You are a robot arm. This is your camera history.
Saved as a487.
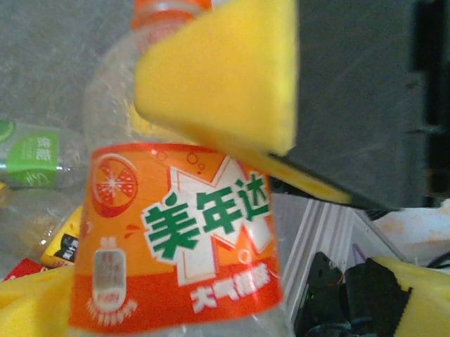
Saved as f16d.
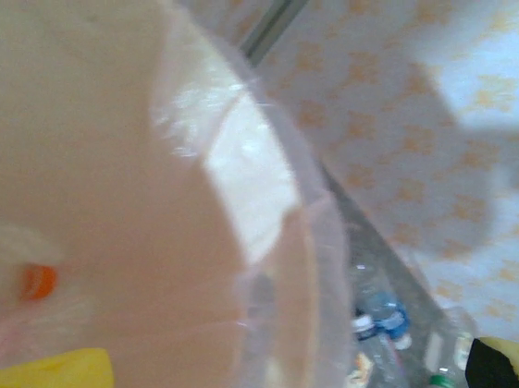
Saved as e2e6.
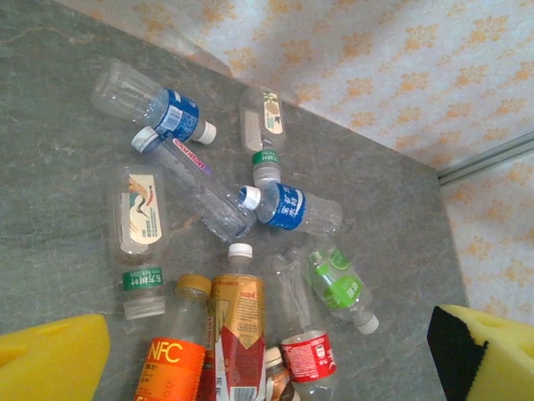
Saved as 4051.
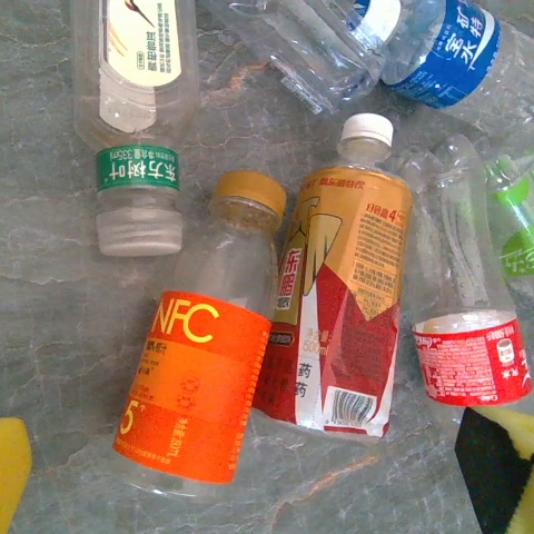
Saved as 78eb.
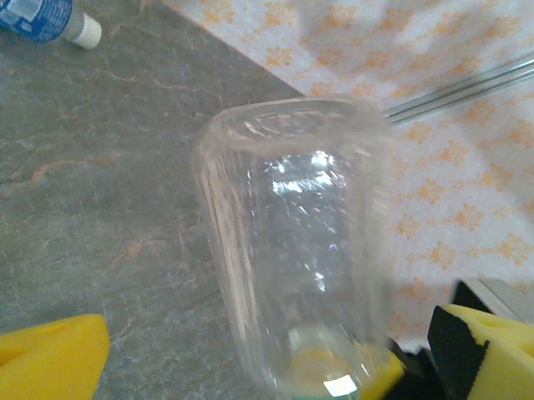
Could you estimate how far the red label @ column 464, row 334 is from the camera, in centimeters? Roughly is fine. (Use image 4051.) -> approx. 26 centimeters
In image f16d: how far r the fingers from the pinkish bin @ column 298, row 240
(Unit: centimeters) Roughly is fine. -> approx. 8 centimeters
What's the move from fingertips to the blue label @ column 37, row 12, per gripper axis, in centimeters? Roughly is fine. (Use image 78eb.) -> left by 19 centimeters / up by 10 centimeters / forward by 24 centimeters
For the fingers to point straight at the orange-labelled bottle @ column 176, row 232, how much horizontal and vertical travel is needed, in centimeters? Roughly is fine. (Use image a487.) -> left by 1 centimeter / up by 3 centimeters
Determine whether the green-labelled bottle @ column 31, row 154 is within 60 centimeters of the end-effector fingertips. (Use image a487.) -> yep
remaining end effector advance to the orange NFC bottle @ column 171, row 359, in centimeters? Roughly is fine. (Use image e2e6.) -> approx. 14 centimeters
